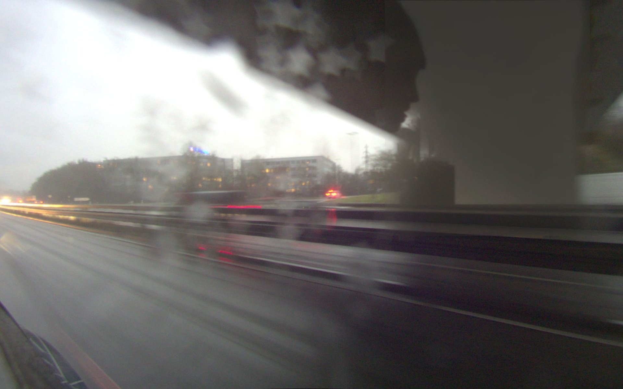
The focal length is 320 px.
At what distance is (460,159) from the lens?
28.7m

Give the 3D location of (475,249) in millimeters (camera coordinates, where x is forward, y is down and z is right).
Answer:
(5077, 849, 2651)

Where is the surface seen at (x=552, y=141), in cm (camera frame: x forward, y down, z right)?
(1555, -243, 1182)

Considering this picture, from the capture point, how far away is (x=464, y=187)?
105 ft

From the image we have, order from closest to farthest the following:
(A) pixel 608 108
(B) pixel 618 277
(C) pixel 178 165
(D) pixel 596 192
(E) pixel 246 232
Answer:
(B) pixel 618 277, (E) pixel 246 232, (A) pixel 608 108, (D) pixel 596 192, (C) pixel 178 165

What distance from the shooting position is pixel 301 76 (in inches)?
53.3

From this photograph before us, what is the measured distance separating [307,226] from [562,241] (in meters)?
4.86

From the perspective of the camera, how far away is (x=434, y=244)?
5.50m

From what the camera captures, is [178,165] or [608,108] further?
[178,165]

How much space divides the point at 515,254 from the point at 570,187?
46.3 ft

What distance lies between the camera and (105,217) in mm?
16329

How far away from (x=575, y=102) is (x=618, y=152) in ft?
80.4

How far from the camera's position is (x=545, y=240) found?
5.11 m

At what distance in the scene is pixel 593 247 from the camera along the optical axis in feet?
14.4

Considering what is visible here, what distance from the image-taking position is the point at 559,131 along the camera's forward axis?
50.5ft

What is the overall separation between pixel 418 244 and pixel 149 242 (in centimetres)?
989

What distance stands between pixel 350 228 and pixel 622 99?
17.5m

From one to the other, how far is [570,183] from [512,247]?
14232 millimetres

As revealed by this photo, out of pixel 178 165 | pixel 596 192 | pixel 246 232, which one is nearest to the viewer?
pixel 246 232

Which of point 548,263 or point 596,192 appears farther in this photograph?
point 596,192

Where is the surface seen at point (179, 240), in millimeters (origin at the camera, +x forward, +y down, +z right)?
(11624, 1652, -4568)

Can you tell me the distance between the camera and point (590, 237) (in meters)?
4.52

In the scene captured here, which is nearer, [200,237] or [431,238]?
[431,238]
